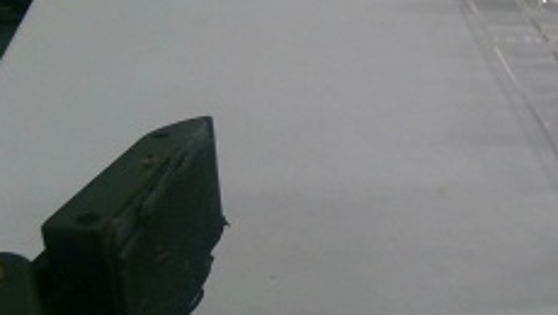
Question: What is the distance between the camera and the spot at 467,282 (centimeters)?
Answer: about 14.6 centimeters

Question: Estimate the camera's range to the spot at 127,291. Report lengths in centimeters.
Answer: about 6.9 centimeters

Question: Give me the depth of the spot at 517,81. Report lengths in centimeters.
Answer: about 21.0 centimeters

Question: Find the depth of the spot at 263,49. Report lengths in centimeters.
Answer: about 22.3 centimeters

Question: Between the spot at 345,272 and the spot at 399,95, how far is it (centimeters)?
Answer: about 8.3 centimeters

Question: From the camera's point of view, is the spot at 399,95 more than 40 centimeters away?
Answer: no

